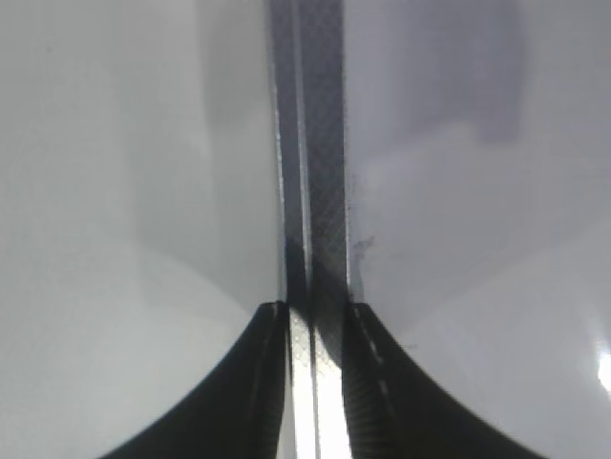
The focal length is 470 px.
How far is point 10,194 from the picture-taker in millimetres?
117

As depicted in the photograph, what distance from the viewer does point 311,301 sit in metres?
0.126

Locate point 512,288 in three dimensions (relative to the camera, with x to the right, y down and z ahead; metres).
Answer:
(0.060, 0.022, 0.138)

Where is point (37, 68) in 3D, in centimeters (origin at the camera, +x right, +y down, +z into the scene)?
(-6.3, -3.4, 11.1)

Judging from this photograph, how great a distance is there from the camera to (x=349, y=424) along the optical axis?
10.7 cm

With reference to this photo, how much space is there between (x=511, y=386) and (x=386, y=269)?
0.057 m

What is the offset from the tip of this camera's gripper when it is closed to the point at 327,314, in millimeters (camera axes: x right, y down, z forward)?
(4, -5, 6)

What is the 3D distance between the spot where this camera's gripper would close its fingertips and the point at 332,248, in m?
0.023

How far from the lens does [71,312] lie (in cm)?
12.5

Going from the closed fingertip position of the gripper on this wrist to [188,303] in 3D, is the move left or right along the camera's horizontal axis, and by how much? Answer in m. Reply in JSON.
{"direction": "left", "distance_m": 0.034}

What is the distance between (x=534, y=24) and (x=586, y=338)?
0.301 ft

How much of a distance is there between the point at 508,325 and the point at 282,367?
7.2cm

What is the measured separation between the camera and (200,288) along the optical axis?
0.128 metres

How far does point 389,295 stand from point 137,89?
0.278 feet

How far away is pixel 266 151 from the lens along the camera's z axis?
12.0 cm

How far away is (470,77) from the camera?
12.2 centimetres

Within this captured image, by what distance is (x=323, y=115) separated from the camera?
0.117m

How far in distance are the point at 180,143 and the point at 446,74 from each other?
0.229 feet

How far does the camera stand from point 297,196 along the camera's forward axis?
0.393ft

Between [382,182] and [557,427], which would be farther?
[557,427]

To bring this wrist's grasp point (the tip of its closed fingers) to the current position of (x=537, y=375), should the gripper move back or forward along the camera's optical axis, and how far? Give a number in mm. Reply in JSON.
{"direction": "forward", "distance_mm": 24}

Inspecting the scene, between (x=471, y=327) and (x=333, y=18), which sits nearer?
(x=333, y=18)

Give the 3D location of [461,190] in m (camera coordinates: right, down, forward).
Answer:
(0.043, -0.006, 0.129)
